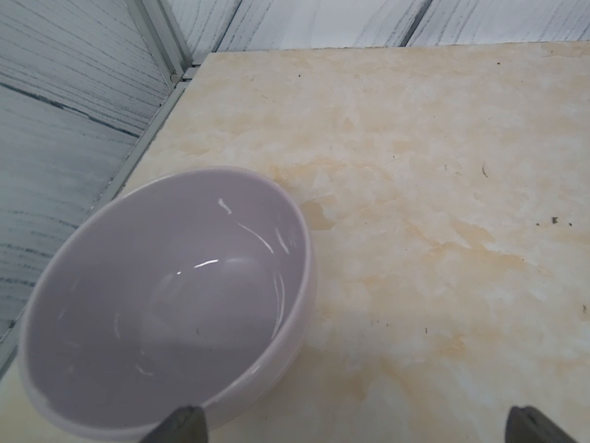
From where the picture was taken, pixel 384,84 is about 29.8 cm away.
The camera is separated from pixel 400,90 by 28.9 cm.
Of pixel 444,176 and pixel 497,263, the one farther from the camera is pixel 444,176.
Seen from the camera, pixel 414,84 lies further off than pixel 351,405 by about 14.2 cm.
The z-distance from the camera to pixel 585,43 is 28.8 cm.
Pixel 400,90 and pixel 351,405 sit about 24.9 cm from each other.
